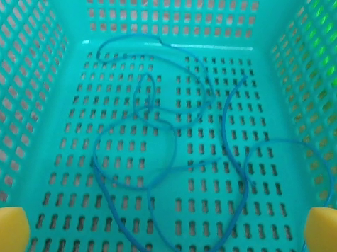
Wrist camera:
Along the approach direction, how far must the gripper still advance to reach the teal basket at 2,76 in inches? Answer in JSON.
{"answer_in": 4.6}

Across and up/down, how far is the teal basket at 2,76 from where the TCP is pointing in inches? Answer in JSON. Positive means right and down.
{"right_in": -4.5, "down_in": -0.6}

